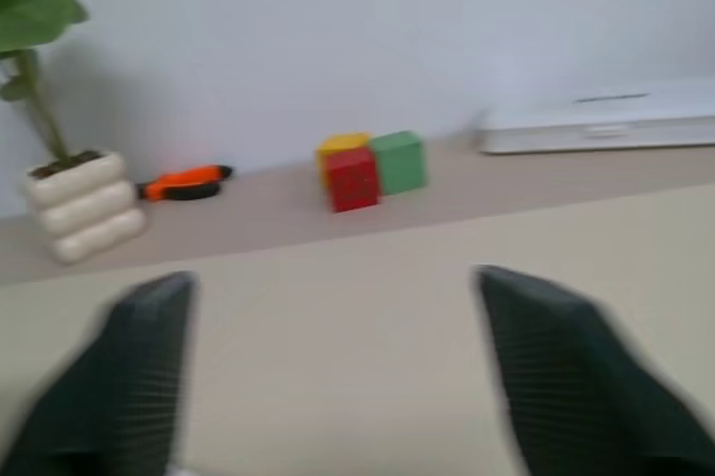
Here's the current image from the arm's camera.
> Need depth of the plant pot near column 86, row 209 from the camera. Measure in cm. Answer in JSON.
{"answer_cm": 47.1}
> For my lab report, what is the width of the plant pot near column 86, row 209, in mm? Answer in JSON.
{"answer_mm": 87}
